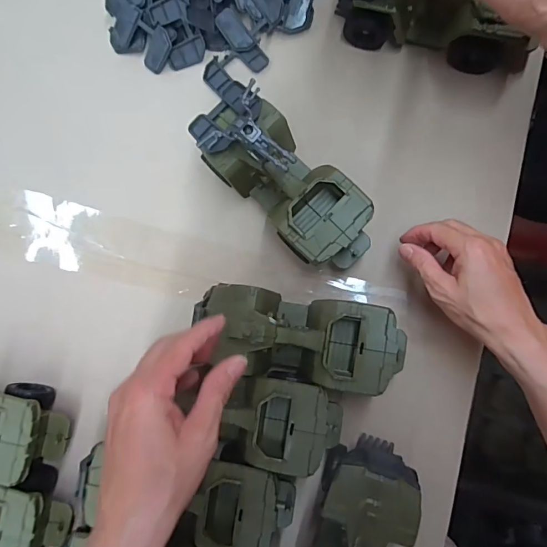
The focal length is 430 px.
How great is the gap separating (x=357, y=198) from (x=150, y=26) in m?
0.302

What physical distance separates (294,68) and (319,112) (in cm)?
6.1

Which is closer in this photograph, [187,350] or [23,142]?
[187,350]

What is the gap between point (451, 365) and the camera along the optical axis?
44.0 cm

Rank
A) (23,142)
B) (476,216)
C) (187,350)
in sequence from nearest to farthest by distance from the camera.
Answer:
(187,350) → (476,216) → (23,142)

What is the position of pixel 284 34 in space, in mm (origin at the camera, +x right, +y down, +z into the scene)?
(12, -265, 481)

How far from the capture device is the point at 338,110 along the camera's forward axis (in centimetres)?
46.4

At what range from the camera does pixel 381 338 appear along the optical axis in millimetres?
377

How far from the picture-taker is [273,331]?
38.0cm

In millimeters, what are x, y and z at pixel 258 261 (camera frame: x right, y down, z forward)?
(-16, -13, 462)

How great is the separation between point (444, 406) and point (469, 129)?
0.287 metres

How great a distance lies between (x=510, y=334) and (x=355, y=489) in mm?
182

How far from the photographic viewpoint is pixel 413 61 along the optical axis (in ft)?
1.525

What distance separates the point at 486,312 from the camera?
336 mm

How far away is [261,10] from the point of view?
46.0 centimetres

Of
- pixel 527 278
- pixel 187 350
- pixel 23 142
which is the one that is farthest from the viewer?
pixel 527 278

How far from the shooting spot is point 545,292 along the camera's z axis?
1.045m

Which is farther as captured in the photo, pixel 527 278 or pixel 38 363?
pixel 527 278

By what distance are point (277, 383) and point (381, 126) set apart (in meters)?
0.290

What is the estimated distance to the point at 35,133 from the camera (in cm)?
54.0

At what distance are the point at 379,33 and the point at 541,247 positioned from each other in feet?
2.625

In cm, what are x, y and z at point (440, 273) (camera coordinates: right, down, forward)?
(14.0, 0.0, 36.4)

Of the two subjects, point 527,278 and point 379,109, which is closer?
point 379,109
